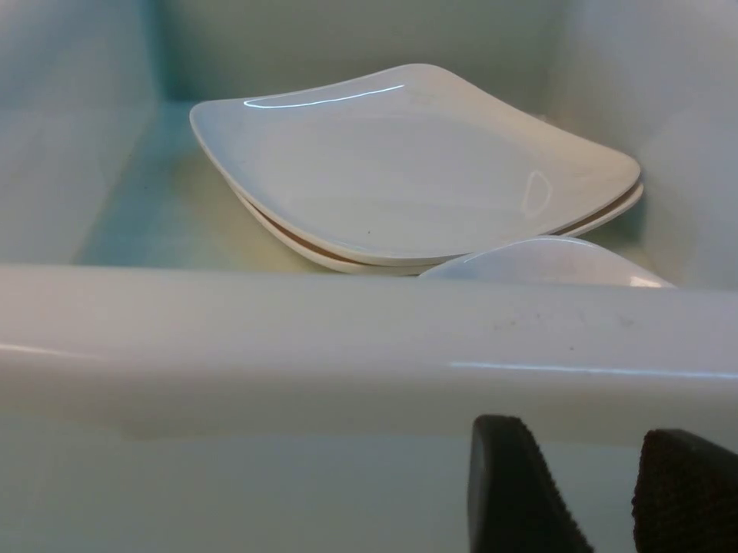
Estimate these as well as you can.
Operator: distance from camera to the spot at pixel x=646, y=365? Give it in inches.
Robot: 5.1
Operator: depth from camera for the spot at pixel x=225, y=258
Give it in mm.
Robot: 400
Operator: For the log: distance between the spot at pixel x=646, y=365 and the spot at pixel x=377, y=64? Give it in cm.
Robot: 48.5
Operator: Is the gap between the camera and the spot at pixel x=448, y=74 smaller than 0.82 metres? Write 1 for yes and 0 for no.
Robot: 1
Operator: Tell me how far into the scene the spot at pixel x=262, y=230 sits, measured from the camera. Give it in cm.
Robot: 42.3
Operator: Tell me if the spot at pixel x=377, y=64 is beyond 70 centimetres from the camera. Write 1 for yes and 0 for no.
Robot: 0
